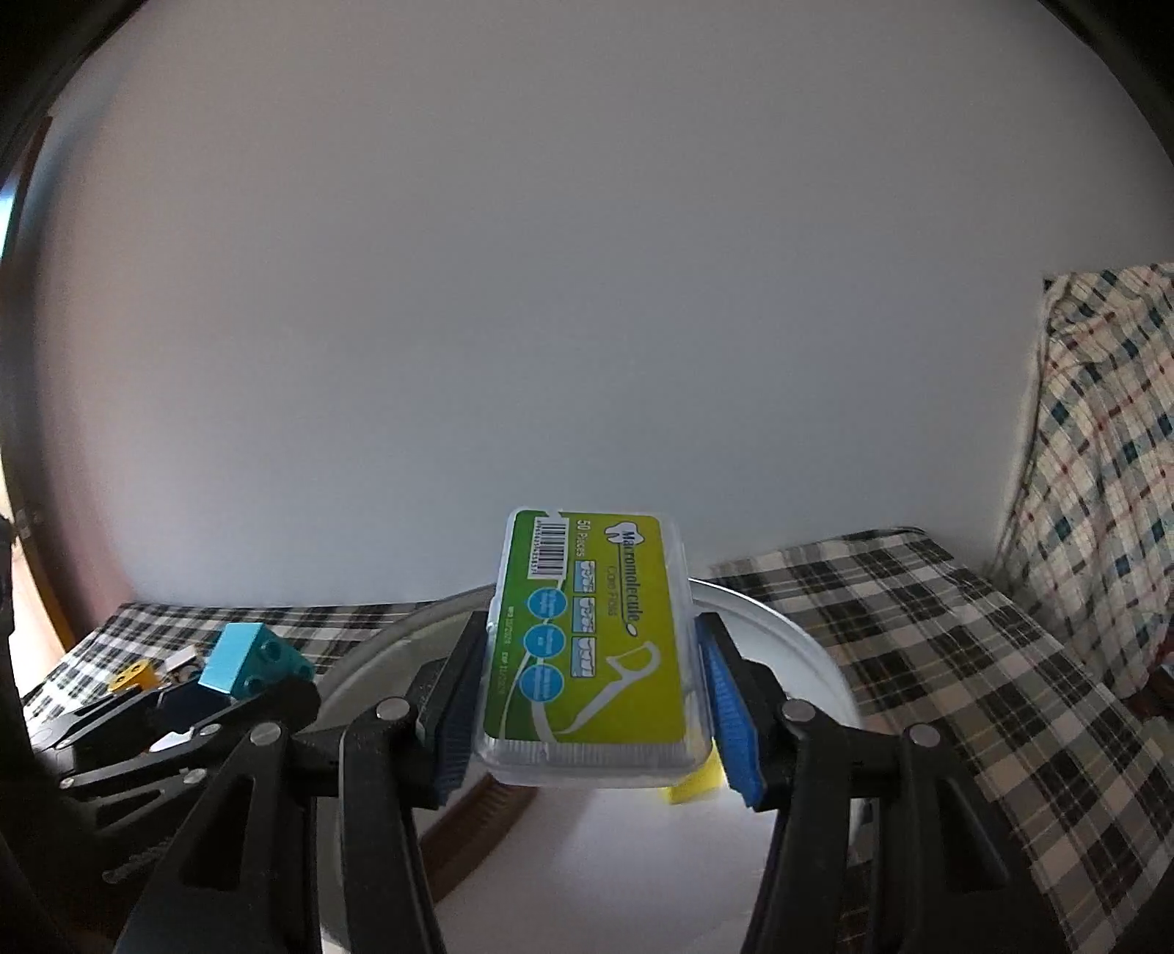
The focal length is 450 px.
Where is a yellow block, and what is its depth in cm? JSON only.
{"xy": [711, 776], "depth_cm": 18.4}
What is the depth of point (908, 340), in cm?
32.7
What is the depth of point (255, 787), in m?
0.047
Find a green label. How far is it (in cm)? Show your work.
Pixel: (585, 647)
Edges: (496, 624), (674, 632)
Apparent size = sqrt((674 - 496)^2 + (632 - 624)^2) = 178 px
True size ≈ 4.2 cm
Distance = focal length * true size / apparent size = 450 * 4.2 / 178 = 10.6 cm
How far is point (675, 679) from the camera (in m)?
0.093
